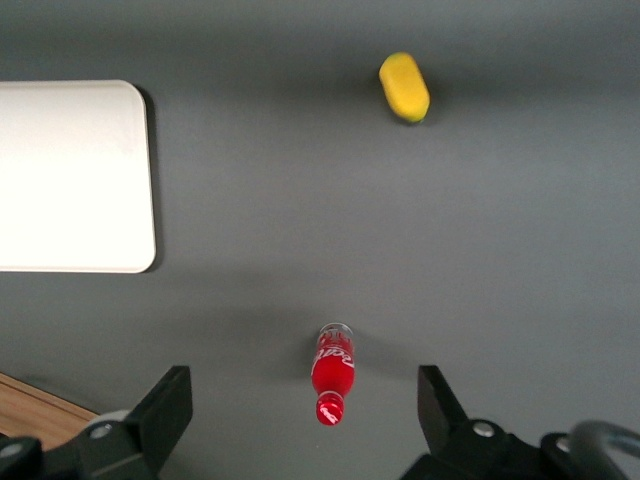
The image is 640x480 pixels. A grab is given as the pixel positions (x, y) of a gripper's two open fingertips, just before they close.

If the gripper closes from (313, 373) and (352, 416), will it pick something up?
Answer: Yes

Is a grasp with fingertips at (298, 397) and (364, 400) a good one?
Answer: Yes

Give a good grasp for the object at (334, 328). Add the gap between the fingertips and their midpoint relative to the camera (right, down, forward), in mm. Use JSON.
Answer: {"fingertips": [[308, 390], [354, 394]], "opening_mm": 49, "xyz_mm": [7, 163, 411]}

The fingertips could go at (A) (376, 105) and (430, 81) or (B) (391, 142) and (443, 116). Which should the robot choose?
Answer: A

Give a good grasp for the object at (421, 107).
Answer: [[379, 103], [425, 80]]

